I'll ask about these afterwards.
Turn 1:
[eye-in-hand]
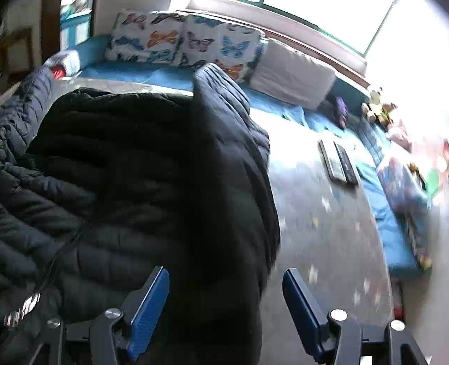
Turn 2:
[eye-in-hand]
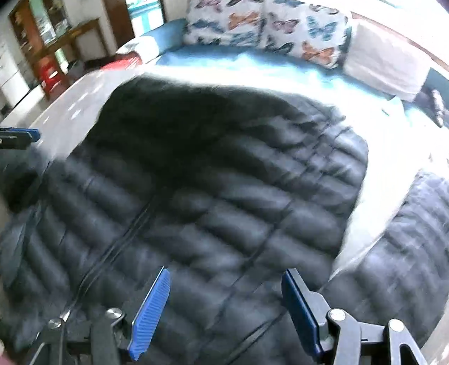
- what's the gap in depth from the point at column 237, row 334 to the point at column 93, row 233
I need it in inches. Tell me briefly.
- About 2.4 inches further away.
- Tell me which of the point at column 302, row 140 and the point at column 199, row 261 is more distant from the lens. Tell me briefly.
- Probably the point at column 302, row 140.
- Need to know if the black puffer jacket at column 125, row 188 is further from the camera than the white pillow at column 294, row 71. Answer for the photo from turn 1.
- no
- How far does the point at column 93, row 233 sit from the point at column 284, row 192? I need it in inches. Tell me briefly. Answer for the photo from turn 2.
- Best guess: 8.3 inches.
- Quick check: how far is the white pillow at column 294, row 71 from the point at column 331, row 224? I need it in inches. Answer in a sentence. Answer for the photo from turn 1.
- It's about 49.3 inches.
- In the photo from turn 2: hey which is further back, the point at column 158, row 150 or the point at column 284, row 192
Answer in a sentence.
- The point at column 158, row 150 is the more distant one.
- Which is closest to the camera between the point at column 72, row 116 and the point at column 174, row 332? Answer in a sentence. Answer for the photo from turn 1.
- That's the point at column 174, row 332.
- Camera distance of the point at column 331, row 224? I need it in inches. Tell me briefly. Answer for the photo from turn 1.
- About 13.2 inches.
